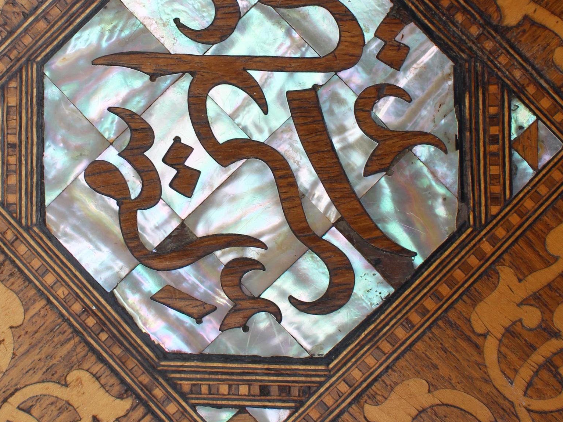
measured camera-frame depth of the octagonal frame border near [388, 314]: 23.5cm
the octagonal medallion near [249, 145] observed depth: 23.7cm
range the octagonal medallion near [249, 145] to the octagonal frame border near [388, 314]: 6.3cm
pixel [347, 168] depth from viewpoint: 23.7cm
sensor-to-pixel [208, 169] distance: 23.9cm
